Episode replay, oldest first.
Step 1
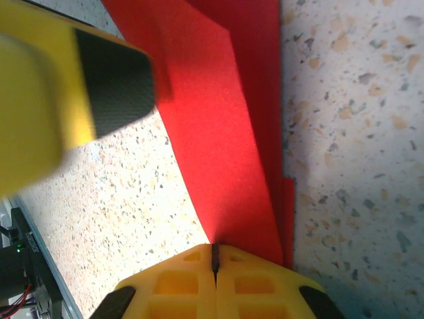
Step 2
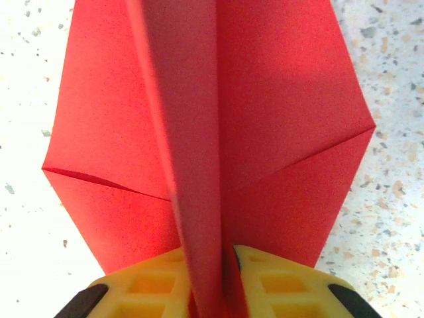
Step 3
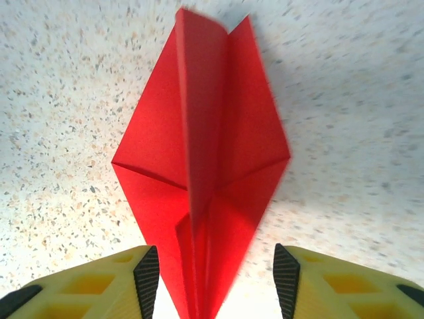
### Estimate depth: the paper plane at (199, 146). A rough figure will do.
14 cm.

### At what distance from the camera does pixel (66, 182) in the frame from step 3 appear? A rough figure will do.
18 cm.

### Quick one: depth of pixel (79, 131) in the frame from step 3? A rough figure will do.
18 cm.

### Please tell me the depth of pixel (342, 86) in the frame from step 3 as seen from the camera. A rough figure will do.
16 cm.

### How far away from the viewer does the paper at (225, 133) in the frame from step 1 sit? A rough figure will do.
8 cm.

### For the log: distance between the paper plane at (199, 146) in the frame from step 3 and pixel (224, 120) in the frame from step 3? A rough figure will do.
3 cm.

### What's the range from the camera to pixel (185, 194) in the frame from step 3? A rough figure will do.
17 cm.

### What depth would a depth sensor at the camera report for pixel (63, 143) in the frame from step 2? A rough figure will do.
9 cm.

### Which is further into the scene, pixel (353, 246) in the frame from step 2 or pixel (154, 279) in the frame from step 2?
Pixel (353, 246) in the frame from step 2.

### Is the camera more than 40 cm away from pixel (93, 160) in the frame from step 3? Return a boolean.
False

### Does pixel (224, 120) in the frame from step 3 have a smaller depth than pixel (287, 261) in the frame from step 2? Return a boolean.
False

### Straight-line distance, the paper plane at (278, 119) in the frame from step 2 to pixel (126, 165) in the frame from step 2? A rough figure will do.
5 cm.

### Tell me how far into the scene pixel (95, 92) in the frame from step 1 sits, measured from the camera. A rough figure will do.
7 cm.

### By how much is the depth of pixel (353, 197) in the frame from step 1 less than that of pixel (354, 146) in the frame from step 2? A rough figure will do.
2 cm.

